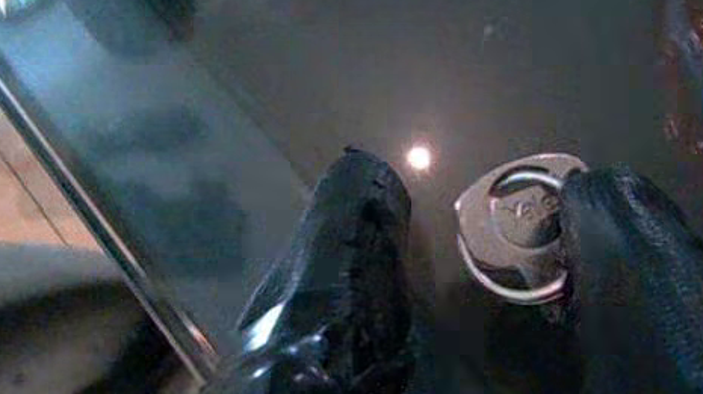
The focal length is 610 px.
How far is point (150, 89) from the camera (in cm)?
13.6
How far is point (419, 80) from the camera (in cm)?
12.5
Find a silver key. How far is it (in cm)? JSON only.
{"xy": [507, 213], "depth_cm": 9.7}
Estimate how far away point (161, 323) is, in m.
0.11
